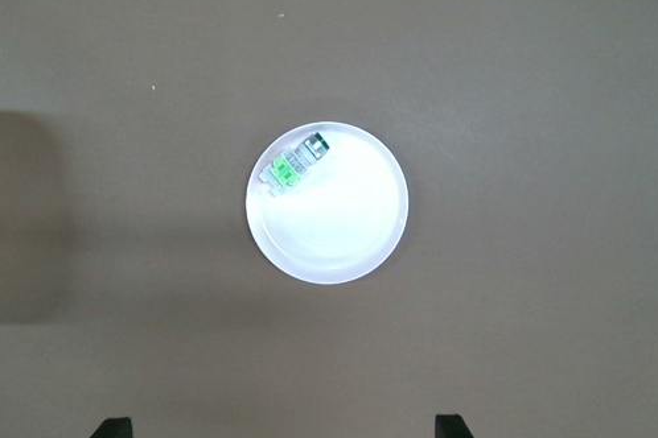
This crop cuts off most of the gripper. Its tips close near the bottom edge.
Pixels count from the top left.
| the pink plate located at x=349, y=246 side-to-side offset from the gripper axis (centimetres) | right: 5 |
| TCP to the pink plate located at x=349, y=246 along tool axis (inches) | 17 |
